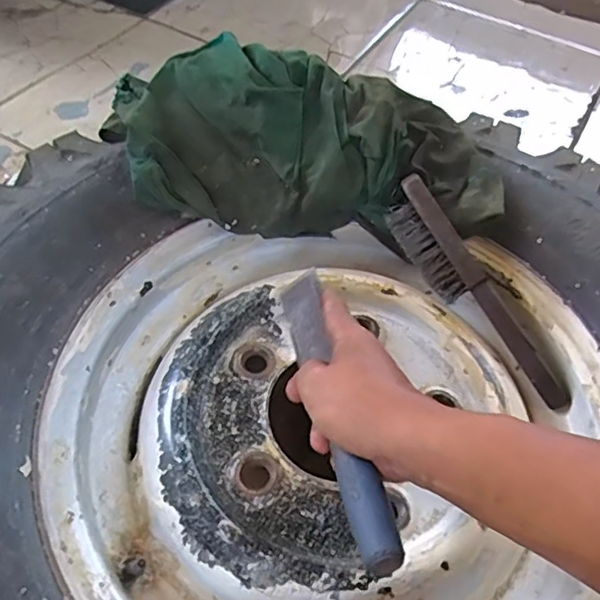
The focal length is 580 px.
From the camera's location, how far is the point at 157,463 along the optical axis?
0.424 metres

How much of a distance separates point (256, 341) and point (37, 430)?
18.2 centimetres

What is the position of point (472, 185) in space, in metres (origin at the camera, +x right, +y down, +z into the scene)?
(0.160, -0.106, 0.540)

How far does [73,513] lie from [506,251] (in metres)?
0.420

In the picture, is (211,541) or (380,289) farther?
(380,289)

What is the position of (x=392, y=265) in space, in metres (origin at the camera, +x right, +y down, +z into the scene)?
(0.092, -0.035, 0.582)

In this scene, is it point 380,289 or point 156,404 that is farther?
point 380,289

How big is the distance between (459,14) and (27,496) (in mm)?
1211

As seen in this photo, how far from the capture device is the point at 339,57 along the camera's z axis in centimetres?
108.0

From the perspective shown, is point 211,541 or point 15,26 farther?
point 15,26

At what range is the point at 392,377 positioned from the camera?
0.347 m

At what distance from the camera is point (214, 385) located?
0.475 m

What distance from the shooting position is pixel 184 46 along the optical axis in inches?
41.26

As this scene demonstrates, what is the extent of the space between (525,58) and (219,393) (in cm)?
105.7

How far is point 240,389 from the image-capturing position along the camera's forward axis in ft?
1.555

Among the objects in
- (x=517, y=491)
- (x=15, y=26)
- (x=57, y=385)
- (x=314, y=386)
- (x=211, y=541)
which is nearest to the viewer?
(x=517, y=491)

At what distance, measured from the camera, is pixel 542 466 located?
28.2cm

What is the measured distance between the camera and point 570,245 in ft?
1.724

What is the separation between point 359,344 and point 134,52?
881mm

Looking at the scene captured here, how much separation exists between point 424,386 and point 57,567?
0.299m

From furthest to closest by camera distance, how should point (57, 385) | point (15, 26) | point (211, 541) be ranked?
1. point (15, 26)
2. point (57, 385)
3. point (211, 541)

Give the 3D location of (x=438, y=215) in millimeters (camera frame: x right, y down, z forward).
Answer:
(124, -75, 518)

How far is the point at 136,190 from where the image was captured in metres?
0.523
